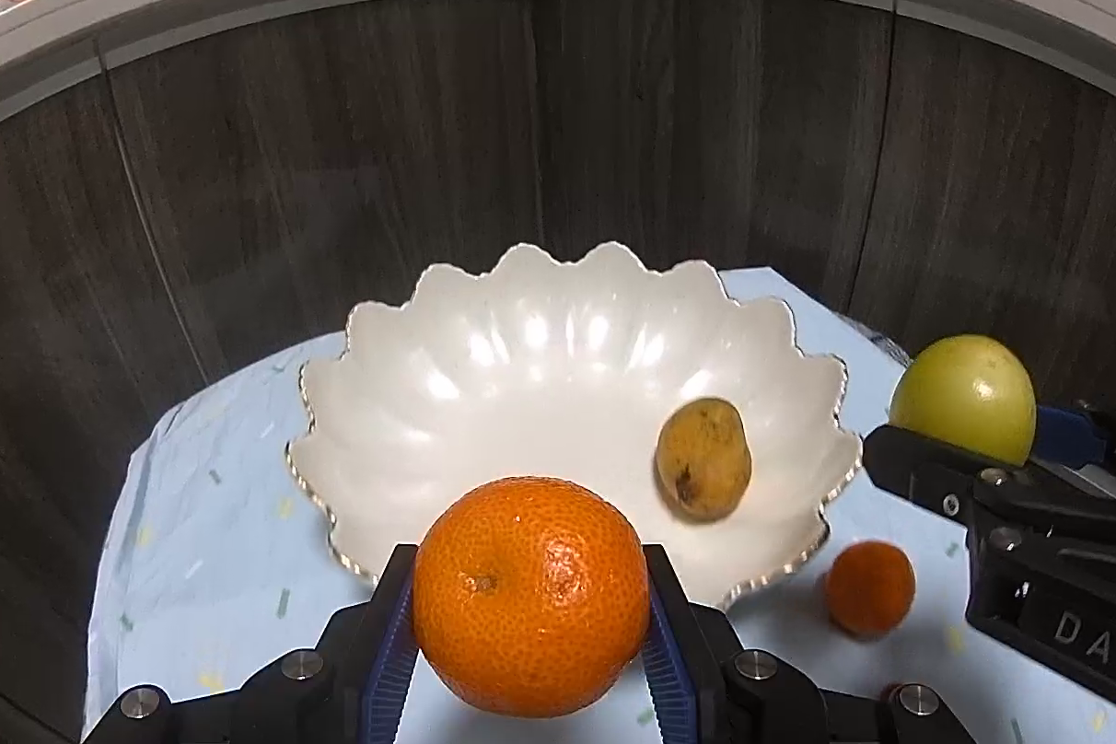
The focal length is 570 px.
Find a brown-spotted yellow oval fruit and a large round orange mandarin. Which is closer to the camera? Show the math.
Brown-spotted yellow oval fruit: at (703, 461), depth ~ 25.9 cm
Large round orange mandarin: at (530, 595), depth ~ 8.7 cm
Comparison: 8.7 < 25.9
Closer to the camera: large round orange mandarin
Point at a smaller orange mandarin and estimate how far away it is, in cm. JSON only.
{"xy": [868, 587], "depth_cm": 20.5}
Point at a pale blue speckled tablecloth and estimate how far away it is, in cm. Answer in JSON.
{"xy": [194, 563], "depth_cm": 26.8}
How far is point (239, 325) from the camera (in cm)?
44.3
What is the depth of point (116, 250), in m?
0.33
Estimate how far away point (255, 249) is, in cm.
42.4
